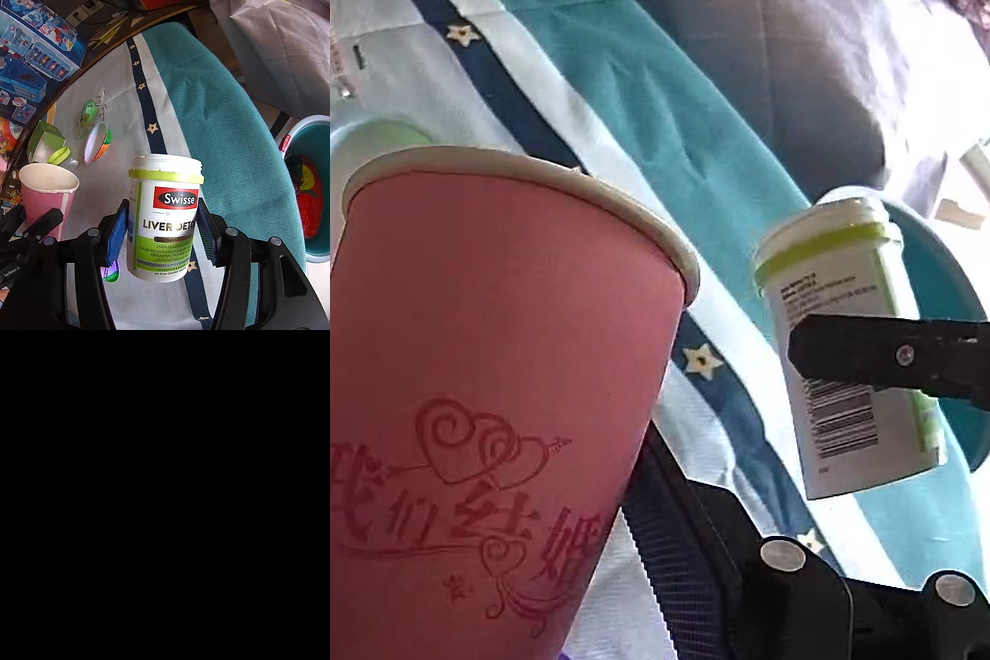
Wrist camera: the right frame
**Question:** Nearer to camera: pixel x=808, y=400, or pixel x=785, y=4?
**Answer:** Pixel x=808, y=400

**Question:** Would you say the pink paper cup at x=475, y=448 sits under 50 millimetres away from the camera?
**Answer:** Nope

**Question:** how far away is pixel x=531, y=634 from the pink paper cup at x=475, y=448
[millimeters] Roughly is fine.
**Answer:** ~31 millimetres

**Question:** Depth reading at pixel x=531, y=634 in millimeters? Roughly is fine.
**Answer:** ~87 millimetres

**Question:** Pixel x=822, y=223 vs pixel x=744, y=579, which is nearer the lens?
**Answer:** Pixel x=744, y=579

**Question:** Can you tell how far pixel x=410, y=332 is from the camera in millimeters? Roughly is fine.
**Answer:** ~80 millimetres

**Question:** What's the camera depth reading for pixel x=365, y=387 in millimeters? Roughly is fine.
**Answer:** ~78 millimetres

